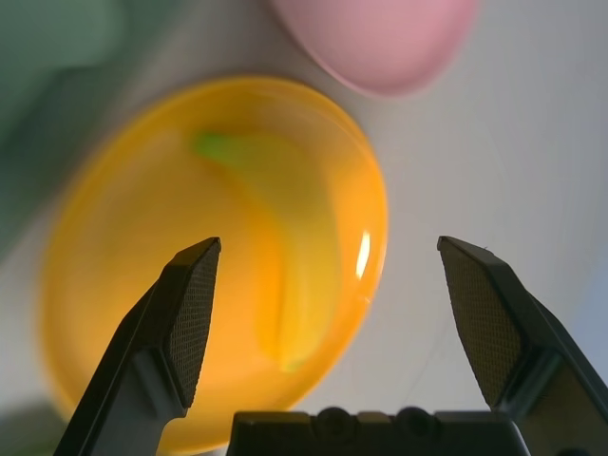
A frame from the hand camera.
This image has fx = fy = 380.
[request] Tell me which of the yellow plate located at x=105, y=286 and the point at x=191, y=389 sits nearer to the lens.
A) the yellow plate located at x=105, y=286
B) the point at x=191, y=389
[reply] B
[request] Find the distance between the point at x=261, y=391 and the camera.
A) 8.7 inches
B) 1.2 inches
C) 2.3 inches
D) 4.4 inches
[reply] A
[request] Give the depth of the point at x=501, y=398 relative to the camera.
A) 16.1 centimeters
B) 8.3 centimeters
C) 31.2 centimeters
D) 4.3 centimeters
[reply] B
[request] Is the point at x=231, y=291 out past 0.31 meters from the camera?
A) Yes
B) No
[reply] B
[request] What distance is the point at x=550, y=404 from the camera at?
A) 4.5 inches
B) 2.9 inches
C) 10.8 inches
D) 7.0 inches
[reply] B
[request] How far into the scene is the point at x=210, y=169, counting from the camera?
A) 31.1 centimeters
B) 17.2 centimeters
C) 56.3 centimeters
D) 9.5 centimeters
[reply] B
